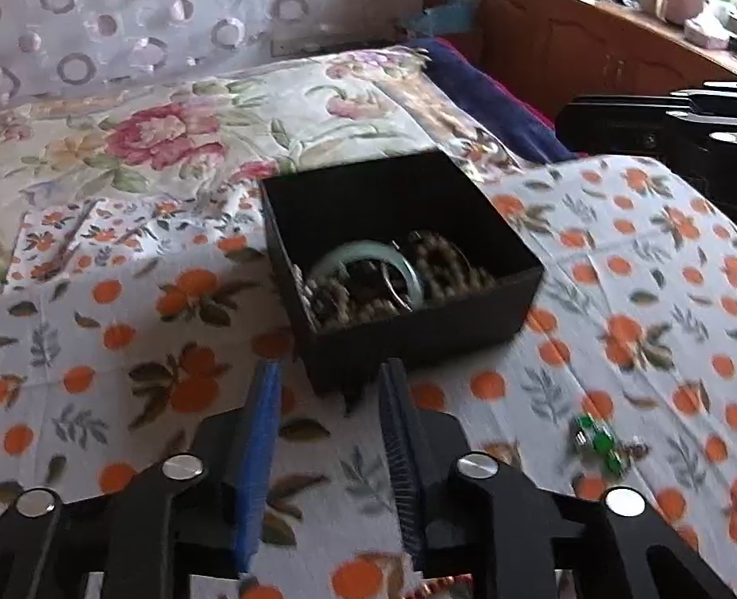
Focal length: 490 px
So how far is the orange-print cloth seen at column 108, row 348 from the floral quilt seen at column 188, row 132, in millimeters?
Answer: ~853 mm
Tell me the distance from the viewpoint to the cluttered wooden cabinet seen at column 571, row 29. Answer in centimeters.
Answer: ~137.3 cm
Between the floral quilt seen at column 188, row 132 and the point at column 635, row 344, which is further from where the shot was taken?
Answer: the floral quilt seen at column 188, row 132
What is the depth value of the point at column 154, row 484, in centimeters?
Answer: ~6.9 cm
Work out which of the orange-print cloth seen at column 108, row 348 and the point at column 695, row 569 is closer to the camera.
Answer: the point at column 695, row 569
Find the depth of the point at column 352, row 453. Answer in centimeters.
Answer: ~23.3 cm
